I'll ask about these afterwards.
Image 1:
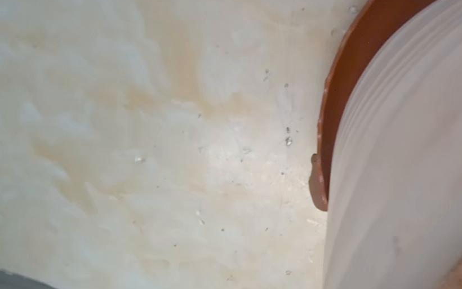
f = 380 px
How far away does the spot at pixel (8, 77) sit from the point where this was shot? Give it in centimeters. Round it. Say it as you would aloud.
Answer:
twenty-six centimetres
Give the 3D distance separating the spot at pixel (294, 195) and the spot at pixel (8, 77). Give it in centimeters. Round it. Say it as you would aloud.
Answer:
sixteen centimetres
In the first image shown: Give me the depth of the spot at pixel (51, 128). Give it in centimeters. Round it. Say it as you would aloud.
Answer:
twenty-six centimetres
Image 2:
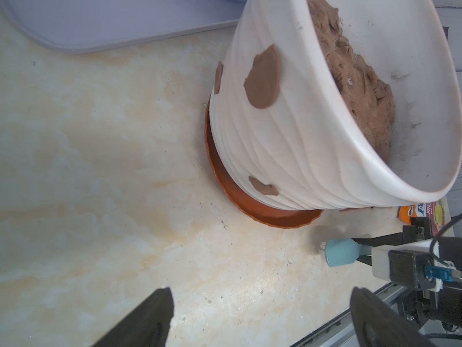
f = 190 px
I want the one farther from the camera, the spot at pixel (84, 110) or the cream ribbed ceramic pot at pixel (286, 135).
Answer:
the spot at pixel (84, 110)
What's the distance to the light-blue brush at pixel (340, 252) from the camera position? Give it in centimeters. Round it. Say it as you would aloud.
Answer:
twenty-six centimetres
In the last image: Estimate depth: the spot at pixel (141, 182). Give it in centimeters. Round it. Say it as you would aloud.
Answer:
twenty-one centimetres
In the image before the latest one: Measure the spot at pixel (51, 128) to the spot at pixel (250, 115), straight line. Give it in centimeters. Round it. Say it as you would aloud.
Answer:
eleven centimetres
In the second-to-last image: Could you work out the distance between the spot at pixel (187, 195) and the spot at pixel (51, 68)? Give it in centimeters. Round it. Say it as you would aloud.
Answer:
ten centimetres
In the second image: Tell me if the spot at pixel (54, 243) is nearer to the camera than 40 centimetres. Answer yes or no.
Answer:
yes
